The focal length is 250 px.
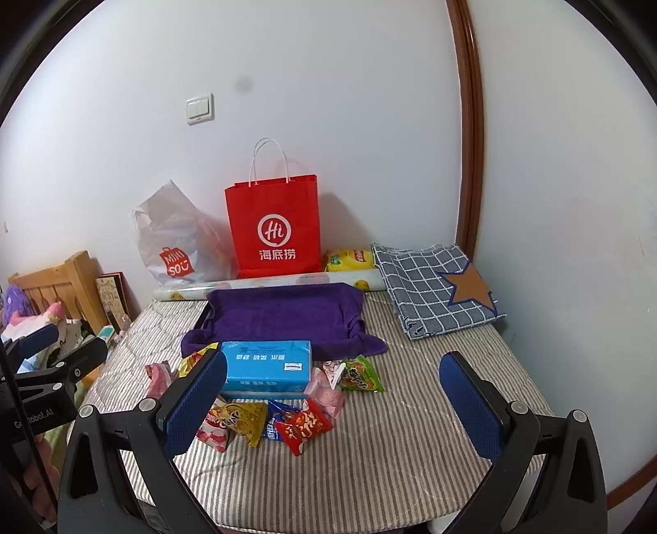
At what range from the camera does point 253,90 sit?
1.733 feet

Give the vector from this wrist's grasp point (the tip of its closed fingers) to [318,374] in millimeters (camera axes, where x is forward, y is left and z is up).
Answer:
(224, 24, -102)

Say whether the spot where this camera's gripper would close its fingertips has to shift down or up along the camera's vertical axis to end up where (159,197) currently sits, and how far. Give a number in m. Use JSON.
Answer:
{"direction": "up", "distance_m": 0.229}

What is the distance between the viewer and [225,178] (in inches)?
25.29

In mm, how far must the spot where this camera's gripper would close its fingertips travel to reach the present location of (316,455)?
248

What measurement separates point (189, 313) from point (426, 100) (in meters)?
0.880

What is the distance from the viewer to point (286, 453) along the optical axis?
0.914ft

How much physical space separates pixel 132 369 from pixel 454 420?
610mm

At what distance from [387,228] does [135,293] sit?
993 millimetres

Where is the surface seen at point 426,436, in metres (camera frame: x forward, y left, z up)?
(0.292, -0.131, -0.222)

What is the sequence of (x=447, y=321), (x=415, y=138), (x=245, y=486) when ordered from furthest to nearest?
(x=415, y=138) > (x=447, y=321) > (x=245, y=486)

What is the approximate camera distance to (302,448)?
28.0 centimetres

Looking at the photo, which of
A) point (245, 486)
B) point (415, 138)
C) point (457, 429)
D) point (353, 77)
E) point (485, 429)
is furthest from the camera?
point (415, 138)

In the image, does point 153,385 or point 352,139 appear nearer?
point 153,385

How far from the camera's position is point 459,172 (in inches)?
26.49

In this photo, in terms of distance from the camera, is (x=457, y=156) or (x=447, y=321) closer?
(x=447, y=321)

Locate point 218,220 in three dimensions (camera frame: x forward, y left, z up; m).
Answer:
(0.701, 0.351, 0.181)

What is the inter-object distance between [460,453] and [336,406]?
0.651 ft

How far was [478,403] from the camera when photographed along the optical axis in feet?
0.230

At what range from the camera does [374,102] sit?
0.570 m

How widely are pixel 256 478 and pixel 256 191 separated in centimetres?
56.3

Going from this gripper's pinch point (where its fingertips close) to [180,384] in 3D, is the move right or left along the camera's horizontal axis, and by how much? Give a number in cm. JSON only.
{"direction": "left", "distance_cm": 5.8}

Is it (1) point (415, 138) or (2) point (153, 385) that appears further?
(1) point (415, 138)

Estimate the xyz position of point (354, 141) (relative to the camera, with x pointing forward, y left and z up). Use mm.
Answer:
(626, -57, 383)

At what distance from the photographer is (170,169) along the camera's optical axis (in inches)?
23.83

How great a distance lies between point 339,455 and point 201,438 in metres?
0.193

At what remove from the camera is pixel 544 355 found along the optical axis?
0.402 meters
